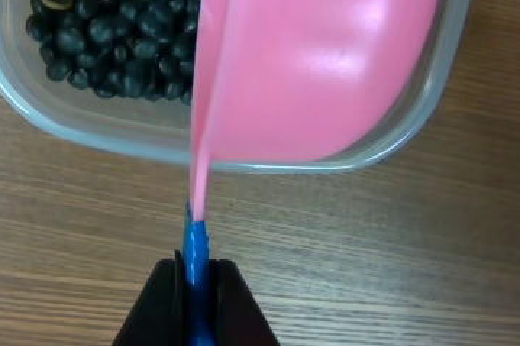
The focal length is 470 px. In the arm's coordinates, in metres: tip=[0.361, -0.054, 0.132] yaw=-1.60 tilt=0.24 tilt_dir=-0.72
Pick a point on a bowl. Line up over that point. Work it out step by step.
Bowl: at (136, 128)
Spot straight below the gripper: (167, 164)
Error right in the picture: about -0.009 m
Error up in the picture: about 0.012 m
Picture right, in the arm's axes = (cos(yaw), sin(yaw)) = (cos(-1.60), sin(-1.60)) = (-0.029, -1.000)
Picture up, in the arm's axes = (-sin(yaw), cos(yaw)) = (1.000, -0.029)
Move = error right * picture right + error up * picture up = -0.009 * (-0.029, -1.000) + 0.012 * (1.000, -0.029) = (0.012, 0.009) m
Target = tip + move = (0.361, -0.054) + (0.012, 0.009) = (0.373, -0.045) m
Distance to move = sqrt(0.012^2 + 0.009^2) = 0.015 m
Lined up before the move (within 0.02 m)? 0.015 < 0.02, so yes
